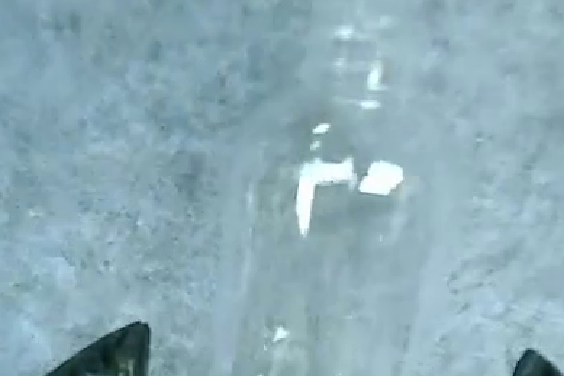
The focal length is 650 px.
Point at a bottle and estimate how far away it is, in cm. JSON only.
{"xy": [328, 247], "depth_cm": 14.9}
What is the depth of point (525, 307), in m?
0.152
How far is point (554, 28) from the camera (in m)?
0.123
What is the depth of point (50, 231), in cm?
15.2
